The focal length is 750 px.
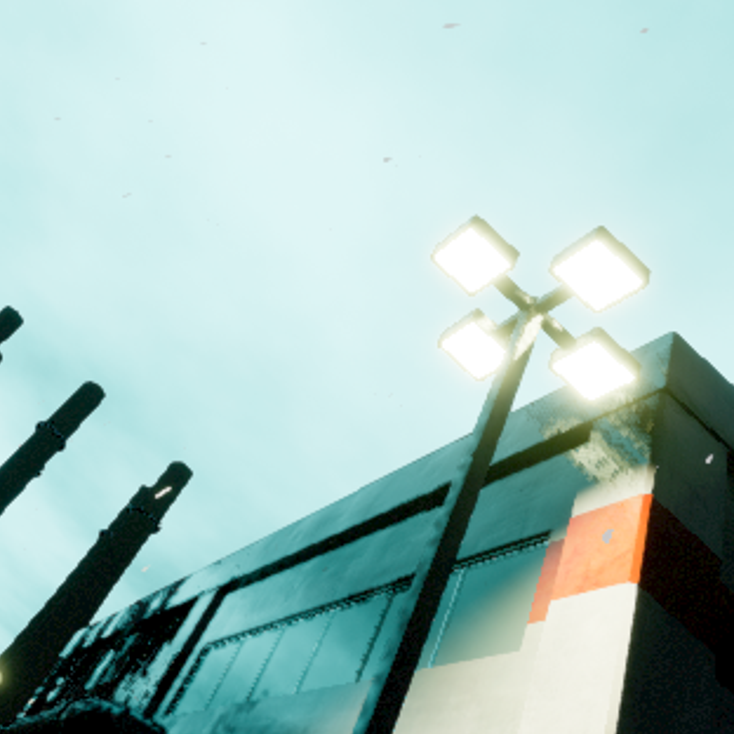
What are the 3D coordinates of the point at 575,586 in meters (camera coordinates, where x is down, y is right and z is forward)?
(1.96, 1.84, 7.72)

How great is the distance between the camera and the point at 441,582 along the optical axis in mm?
6162

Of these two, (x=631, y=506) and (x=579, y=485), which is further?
(x=579, y=485)

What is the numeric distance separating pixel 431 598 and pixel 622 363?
12.2 feet

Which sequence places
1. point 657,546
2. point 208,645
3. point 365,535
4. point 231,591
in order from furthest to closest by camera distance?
point 231,591
point 208,645
point 365,535
point 657,546

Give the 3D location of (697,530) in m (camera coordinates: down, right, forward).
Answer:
(1.48, 3.06, 8.05)

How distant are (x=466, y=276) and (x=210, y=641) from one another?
33.6 ft

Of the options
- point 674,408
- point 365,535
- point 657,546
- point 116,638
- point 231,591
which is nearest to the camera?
point 657,546

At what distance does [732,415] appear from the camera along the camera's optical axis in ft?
30.7

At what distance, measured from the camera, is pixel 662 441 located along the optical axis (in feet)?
27.5

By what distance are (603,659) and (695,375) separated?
12.4 ft

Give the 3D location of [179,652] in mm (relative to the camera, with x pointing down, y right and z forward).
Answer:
(5610, -3852, 15639)

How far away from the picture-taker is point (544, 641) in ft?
24.7

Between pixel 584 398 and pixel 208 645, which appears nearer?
pixel 584 398

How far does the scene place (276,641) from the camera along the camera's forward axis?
13125 mm

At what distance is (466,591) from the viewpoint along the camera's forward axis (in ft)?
32.1

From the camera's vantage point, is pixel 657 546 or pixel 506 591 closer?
pixel 657 546

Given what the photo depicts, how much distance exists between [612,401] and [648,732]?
380 cm

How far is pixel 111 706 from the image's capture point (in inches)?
551

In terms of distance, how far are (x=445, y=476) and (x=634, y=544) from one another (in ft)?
13.9

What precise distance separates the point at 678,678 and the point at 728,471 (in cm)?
302

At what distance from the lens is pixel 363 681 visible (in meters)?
9.92

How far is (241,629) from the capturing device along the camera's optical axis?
47.6 ft
